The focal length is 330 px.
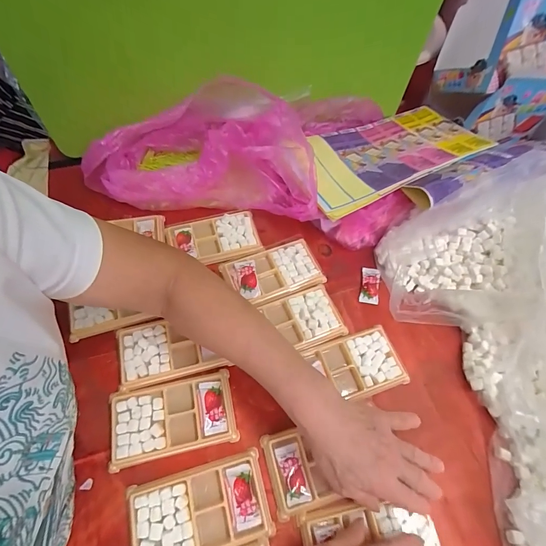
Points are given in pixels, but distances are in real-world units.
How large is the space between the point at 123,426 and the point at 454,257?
49.2 cm

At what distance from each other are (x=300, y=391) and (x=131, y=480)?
0.697 ft

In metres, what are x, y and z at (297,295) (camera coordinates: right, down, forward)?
(0.034, 0.031, 0.462)

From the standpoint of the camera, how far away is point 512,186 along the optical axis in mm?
448

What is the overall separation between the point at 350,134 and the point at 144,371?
0.53 meters

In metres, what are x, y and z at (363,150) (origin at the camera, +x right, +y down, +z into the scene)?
(0.160, -0.216, 0.582)

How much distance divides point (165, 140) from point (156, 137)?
1.4 cm

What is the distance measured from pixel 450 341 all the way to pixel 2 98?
4.000ft

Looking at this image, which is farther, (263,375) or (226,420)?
(226,420)

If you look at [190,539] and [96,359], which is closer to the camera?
[190,539]

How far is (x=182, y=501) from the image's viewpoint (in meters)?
0.34

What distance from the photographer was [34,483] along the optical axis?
24.3cm

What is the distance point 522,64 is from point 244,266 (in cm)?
54.5

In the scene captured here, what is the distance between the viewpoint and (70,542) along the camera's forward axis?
321mm

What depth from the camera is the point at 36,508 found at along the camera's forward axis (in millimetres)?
240

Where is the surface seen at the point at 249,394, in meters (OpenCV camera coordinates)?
(-0.029, 0.148, 0.402)

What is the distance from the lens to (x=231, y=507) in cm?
33.6

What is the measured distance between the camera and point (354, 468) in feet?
0.97

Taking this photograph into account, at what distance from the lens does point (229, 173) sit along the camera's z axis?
52.9 cm

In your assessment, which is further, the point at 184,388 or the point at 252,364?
the point at 184,388

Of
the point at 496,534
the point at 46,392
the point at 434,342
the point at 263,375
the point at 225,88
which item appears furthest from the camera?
the point at 225,88

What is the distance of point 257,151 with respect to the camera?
19.19 inches

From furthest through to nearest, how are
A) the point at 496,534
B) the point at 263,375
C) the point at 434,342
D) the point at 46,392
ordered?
the point at 434,342
the point at 496,534
the point at 263,375
the point at 46,392
